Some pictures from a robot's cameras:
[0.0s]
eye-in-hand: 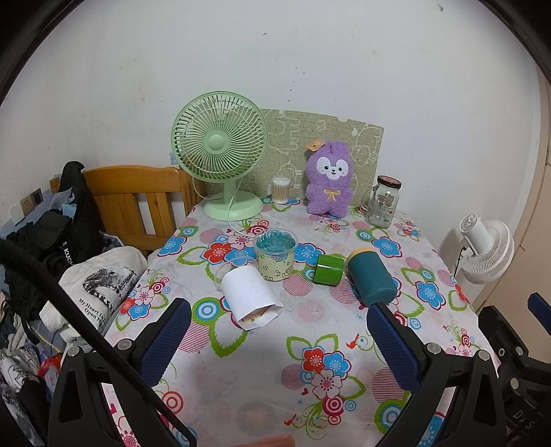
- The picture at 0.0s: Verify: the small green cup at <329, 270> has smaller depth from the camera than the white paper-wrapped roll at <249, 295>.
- No.
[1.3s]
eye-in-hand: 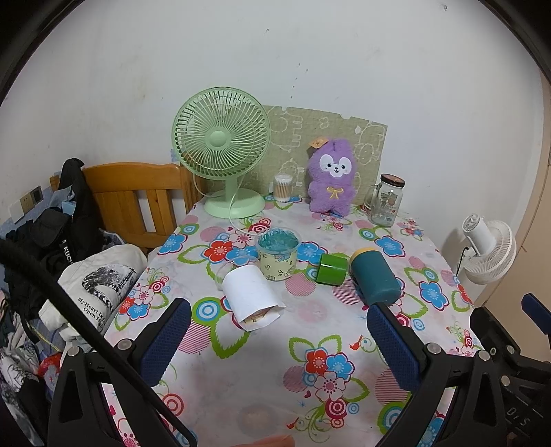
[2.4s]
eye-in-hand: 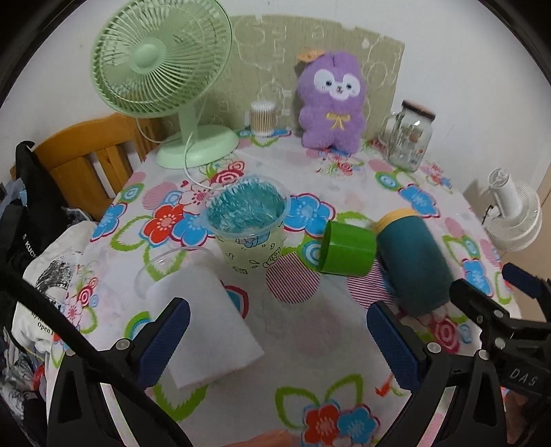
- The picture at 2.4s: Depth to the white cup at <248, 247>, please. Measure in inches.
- Estimated at 6.7 inches.
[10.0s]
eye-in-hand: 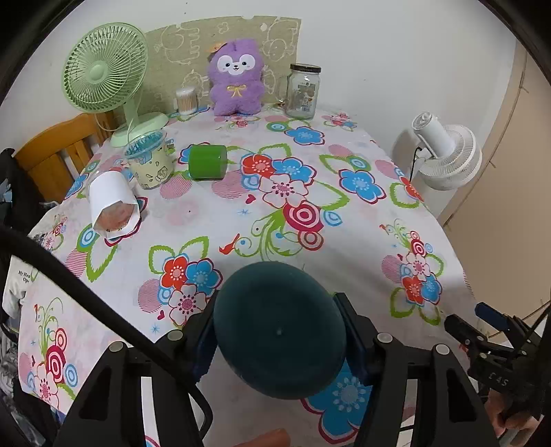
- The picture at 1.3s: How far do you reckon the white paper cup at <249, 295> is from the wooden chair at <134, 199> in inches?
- Straight line: 27.9 inches.
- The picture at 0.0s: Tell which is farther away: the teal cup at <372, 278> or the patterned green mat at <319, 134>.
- The patterned green mat is deeper.
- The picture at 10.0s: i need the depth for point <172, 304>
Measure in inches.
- Looks like 7.3 inches.
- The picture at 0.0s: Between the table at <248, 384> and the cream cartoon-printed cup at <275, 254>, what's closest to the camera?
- It looks like the table is nearer.
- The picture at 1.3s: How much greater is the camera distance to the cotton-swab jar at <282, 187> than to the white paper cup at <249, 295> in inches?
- 13.9 inches.
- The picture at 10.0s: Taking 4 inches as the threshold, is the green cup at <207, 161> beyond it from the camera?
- Yes.
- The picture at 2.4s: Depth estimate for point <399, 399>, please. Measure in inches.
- The depth is 5.1 inches.
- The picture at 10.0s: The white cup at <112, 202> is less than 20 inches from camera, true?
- Yes.
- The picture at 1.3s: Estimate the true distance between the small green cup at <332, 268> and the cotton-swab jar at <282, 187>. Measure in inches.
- That's roughly 13.9 inches.
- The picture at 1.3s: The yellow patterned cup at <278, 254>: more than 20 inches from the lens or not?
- No.
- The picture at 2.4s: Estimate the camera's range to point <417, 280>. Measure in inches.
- About 6.5 inches from the camera.
